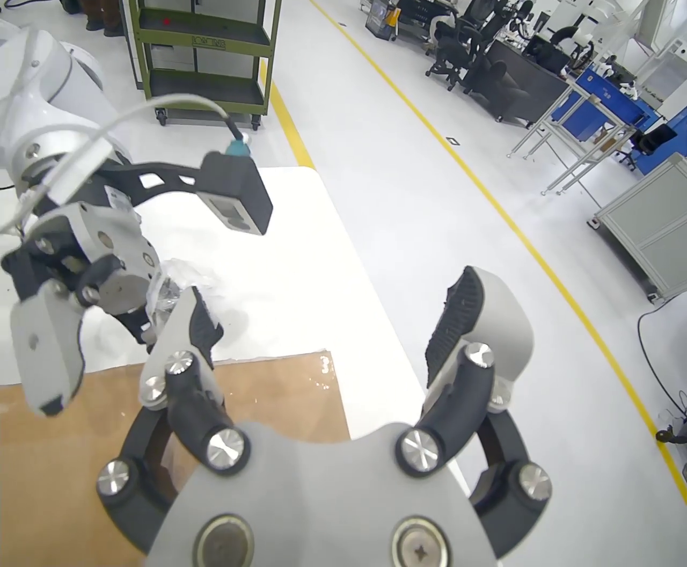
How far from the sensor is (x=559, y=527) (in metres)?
0.859

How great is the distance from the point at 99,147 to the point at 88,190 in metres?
0.064

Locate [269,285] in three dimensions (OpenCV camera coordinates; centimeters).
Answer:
(-10.5, 2.0, 40.9)

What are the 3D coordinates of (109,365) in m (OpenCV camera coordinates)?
(-0.279, 0.115, 0.301)

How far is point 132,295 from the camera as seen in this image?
16.8 cm

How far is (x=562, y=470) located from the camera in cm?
99.3

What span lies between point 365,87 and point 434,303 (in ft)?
7.395

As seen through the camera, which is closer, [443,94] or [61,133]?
[61,133]

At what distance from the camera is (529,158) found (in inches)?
103.41

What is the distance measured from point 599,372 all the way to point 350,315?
1865 millimetres

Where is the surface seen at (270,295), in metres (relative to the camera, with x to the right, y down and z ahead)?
(-0.101, 0.036, 0.400)

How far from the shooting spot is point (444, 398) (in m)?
0.067

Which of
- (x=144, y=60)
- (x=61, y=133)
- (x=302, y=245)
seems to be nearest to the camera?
(x=61, y=133)

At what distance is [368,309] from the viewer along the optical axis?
1.439 ft

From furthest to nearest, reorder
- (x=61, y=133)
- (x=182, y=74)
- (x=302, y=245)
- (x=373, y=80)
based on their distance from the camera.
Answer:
(x=373, y=80), (x=182, y=74), (x=302, y=245), (x=61, y=133)

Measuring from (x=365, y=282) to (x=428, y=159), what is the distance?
1.928m

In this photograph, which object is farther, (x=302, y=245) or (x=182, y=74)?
(x=182, y=74)

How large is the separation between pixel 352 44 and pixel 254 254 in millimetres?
3719

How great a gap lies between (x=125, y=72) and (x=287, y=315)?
85.67 inches

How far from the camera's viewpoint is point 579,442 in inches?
42.72

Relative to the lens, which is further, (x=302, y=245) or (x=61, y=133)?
(x=302, y=245)

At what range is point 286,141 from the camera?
1.612 metres

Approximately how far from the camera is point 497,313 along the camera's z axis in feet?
0.253
